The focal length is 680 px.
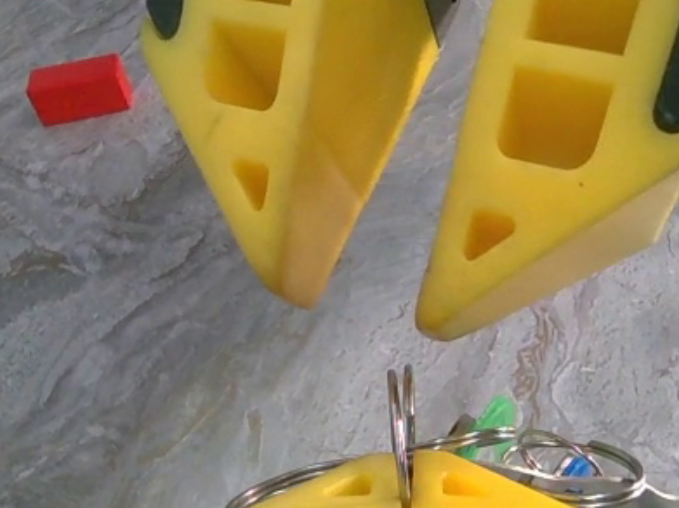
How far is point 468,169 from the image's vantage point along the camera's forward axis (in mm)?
75

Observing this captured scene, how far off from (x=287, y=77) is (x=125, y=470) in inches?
9.99

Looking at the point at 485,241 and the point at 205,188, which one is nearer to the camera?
the point at 485,241

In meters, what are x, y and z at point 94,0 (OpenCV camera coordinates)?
(-0.216, -0.225, 0.613)

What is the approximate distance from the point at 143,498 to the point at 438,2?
239mm

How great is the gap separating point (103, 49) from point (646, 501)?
50.0cm

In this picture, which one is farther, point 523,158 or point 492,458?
point 492,458

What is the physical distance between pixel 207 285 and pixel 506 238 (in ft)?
0.979

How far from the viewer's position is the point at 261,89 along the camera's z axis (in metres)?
0.094

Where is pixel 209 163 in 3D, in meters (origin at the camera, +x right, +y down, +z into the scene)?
(-0.016, -0.011, 0.087)

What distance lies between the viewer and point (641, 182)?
0.068 meters

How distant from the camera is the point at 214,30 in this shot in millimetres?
86

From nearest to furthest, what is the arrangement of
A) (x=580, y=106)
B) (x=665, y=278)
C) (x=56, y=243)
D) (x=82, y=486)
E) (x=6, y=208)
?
(x=580, y=106) < (x=82, y=486) < (x=665, y=278) < (x=56, y=243) < (x=6, y=208)

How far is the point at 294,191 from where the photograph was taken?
0.084m

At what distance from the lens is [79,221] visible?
1.339 feet

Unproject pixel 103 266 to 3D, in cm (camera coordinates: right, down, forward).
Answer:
(-12.7, 0.6, 38.0)

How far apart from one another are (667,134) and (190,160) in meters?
0.394

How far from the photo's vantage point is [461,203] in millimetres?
76

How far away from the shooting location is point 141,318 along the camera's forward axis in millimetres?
351

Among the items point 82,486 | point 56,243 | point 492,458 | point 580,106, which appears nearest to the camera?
point 580,106

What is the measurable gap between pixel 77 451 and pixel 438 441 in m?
0.156

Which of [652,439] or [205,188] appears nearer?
[652,439]

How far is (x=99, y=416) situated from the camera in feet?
1.029
